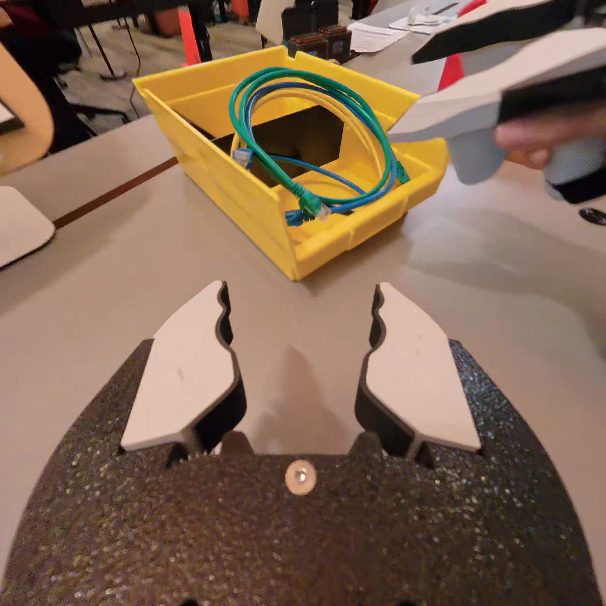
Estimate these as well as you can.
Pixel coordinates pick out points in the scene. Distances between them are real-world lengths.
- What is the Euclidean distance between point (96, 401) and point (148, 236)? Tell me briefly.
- About 11.0 inches.
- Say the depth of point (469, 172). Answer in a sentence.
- Point (469, 172) sits about 6.4 inches away.
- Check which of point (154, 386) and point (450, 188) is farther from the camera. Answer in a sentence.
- The farther one is point (450, 188).
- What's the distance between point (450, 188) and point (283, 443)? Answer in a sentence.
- I get 14.6 inches.
